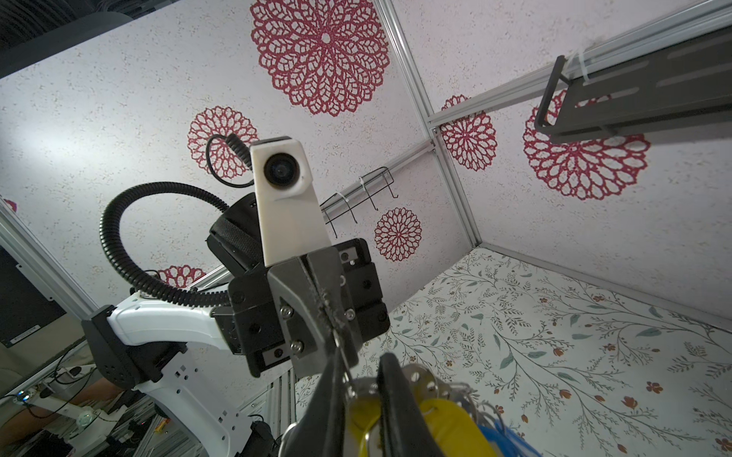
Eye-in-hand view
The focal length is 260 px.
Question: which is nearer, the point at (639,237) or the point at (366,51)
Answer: point at (639,237)

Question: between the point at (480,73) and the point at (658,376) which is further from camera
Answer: point at (480,73)

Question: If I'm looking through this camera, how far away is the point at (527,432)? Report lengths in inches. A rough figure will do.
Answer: 15

